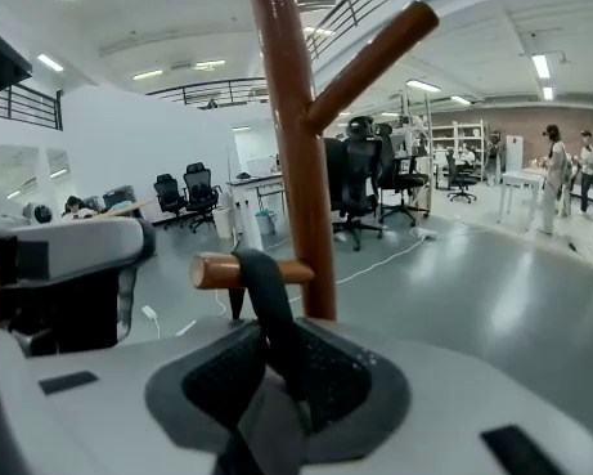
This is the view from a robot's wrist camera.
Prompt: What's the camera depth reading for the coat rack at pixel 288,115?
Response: 0.11 metres

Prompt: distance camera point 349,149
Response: 1.62 metres

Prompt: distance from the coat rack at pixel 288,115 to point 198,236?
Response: 3.39 metres

